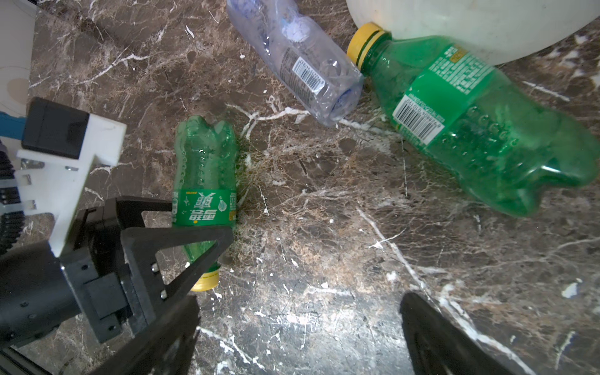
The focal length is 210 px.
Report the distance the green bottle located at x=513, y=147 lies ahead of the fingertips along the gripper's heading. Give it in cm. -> 5.0 cm
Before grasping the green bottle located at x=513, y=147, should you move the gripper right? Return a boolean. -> true
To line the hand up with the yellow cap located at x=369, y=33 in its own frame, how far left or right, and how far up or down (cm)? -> right: 5.6 cm, then up: 11.3 cm
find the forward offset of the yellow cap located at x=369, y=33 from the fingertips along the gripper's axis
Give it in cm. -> 12.9 cm
